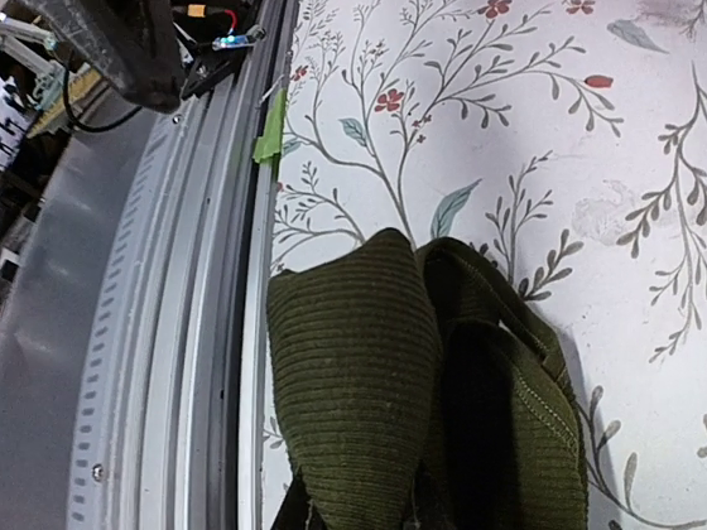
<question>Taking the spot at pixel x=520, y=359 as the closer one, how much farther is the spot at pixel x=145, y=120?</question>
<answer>29.9 centimeters.</answer>
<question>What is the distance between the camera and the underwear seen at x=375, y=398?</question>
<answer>7.5 centimeters.</answer>
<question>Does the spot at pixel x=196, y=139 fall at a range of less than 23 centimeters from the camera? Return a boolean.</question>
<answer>False</answer>
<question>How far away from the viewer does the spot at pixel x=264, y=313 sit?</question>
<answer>20.7 centimeters.</answer>
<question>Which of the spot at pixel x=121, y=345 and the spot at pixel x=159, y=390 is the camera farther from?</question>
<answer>The spot at pixel x=121, y=345.</answer>
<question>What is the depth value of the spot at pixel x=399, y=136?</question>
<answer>17.8 centimeters.</answer>
